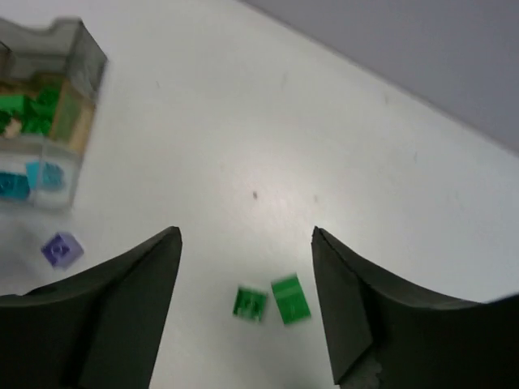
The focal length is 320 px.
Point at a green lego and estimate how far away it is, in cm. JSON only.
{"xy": [249, 305], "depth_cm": 35.1}
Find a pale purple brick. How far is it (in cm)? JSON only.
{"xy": [62, 250], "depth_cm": 38.2}
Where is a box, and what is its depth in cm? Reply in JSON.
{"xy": [53, 65], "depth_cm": 45.9}
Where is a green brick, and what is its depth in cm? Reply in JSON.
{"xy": [289, 295], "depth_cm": 34.8}
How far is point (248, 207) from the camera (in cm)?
39.1
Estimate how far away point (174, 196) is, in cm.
40.4
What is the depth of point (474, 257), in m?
0.355
